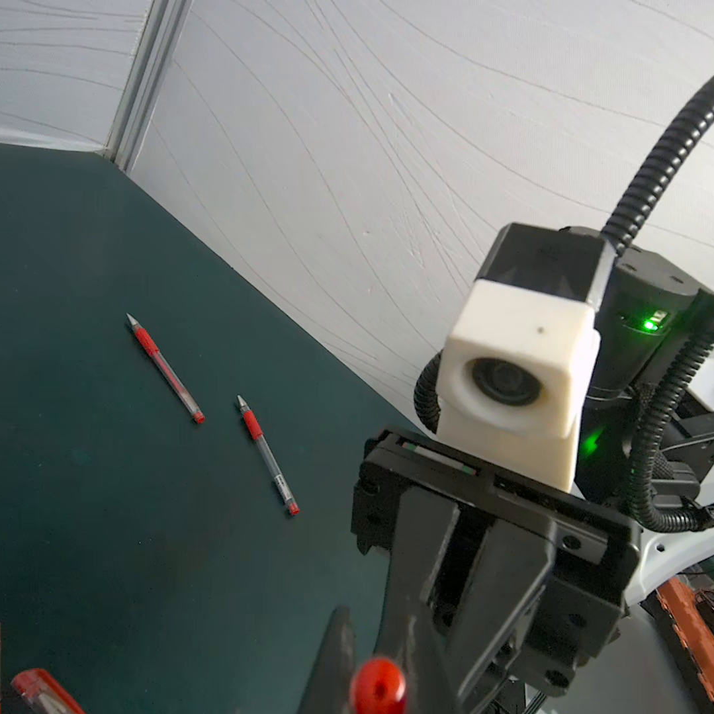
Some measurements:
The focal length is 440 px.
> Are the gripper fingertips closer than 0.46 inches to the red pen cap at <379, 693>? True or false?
false
